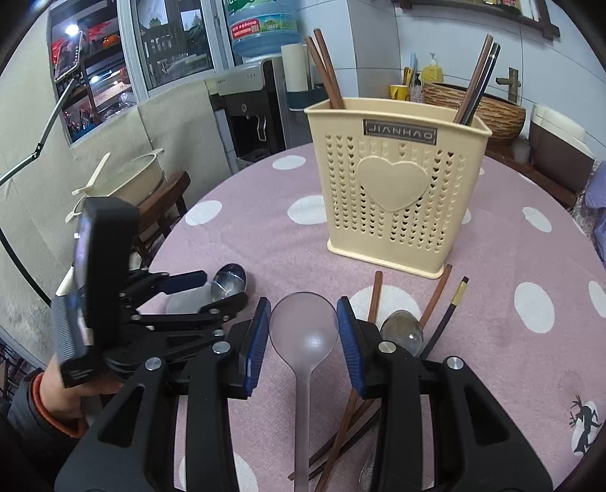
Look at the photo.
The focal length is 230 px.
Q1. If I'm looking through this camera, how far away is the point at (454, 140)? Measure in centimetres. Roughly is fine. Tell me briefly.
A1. The depth of the point at (454, 140) is 12 cm.

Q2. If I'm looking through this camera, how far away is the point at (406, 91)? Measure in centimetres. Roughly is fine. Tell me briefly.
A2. The depth of the point at (406, 91) is 75 cm.

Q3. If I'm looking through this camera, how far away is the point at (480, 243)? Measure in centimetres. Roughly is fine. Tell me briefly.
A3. The depth of the point at (480, 243) is 23 cm.

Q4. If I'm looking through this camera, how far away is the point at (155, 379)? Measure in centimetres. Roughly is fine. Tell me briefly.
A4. The depth of the point at (155, 379) is 5 cm.

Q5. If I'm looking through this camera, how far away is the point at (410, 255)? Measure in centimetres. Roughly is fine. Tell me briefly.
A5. The depth of the point at (410, 255) is 21 cm.

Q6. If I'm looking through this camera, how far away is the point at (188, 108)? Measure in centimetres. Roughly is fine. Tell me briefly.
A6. The depth of the point at (188, 108) is 74 cm.

